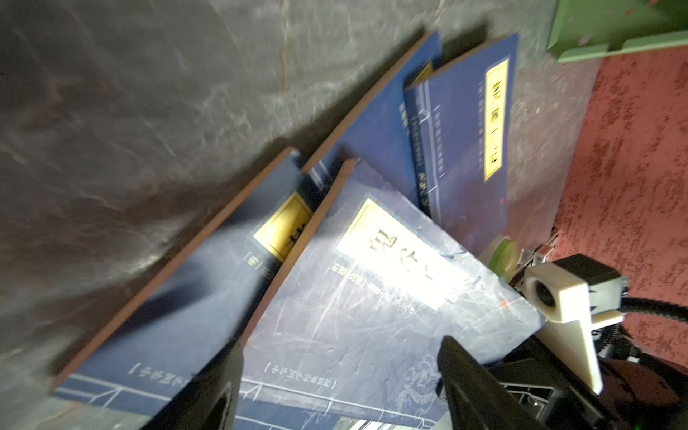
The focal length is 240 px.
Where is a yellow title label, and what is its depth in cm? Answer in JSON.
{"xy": [378, 242], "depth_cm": 12.4}
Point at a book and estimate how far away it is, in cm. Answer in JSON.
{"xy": [190, 311], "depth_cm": 10.8}
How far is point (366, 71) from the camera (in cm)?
14.6
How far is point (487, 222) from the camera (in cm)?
25.7
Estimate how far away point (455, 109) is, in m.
0.17
